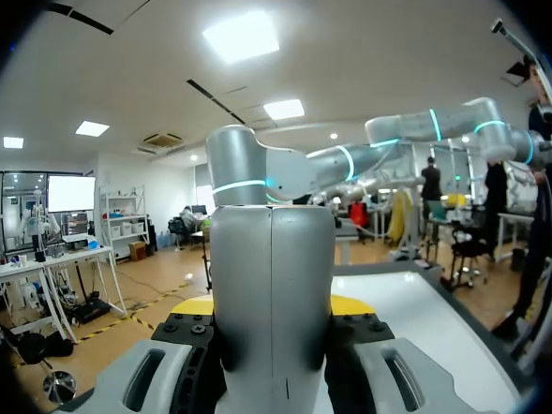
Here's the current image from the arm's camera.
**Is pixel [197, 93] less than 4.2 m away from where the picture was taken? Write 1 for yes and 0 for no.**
1

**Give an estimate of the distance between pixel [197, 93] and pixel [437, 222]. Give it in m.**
3.45 m.

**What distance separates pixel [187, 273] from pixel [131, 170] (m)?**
3.19 m.

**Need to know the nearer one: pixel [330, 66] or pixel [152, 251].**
Pixel [330, 66].

